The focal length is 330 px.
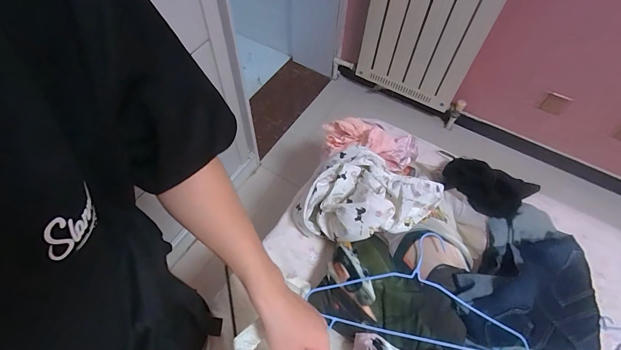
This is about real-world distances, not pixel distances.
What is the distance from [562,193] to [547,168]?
0.146 metres

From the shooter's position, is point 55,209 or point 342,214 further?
point 342,214

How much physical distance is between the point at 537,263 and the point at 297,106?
136.5 centimetres

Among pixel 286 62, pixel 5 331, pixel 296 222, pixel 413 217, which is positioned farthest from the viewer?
pixel 286 62

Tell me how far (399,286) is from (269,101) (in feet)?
4.506

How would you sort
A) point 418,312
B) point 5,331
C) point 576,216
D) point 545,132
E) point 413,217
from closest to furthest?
point 5,331 < point 418,312 < point 413,217 < point 576,216 < point 545,132

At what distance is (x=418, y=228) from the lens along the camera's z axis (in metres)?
0.739

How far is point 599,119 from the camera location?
4.759 feet

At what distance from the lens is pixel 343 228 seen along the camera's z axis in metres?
0.750

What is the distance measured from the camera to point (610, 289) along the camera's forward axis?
2.720ft

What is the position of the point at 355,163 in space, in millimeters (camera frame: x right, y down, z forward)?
(110, -28, 813)

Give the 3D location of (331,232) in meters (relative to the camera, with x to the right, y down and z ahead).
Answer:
(0.051, 0.137, 0.784)

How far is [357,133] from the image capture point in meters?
0.939

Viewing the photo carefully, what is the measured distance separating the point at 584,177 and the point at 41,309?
6.811ft

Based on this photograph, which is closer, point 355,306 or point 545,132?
point 355,306

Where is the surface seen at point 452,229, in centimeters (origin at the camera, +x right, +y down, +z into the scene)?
(31.9, 12.2, 74.3)

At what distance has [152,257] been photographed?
0.385 meters

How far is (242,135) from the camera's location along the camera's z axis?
135.0cm

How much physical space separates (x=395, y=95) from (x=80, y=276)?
1.697 m

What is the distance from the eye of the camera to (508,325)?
2.169 feet

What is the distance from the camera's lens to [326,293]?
70.6 centimetres

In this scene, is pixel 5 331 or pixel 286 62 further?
pixel 286 62

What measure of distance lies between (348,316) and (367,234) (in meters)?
0.175
